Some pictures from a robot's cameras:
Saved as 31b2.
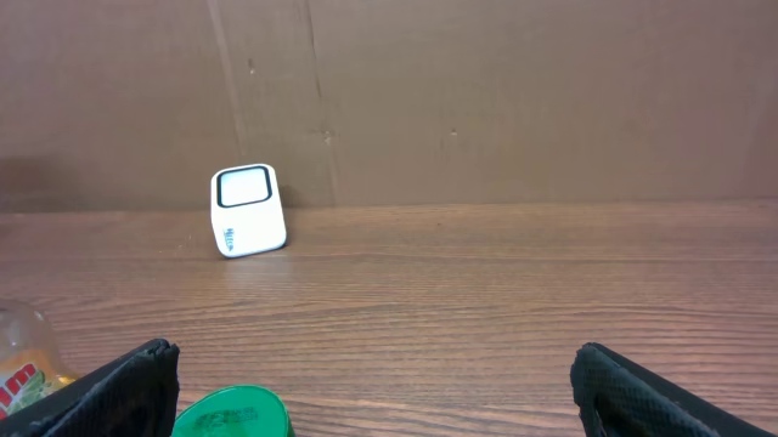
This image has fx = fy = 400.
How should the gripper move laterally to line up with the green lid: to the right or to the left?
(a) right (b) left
(b) left

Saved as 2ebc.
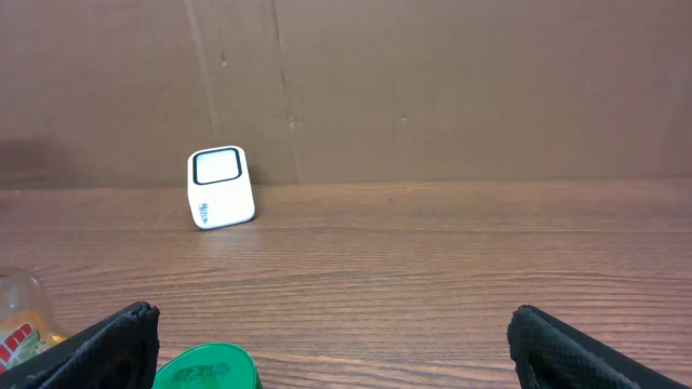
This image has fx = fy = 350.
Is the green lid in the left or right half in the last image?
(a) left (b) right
(a) left

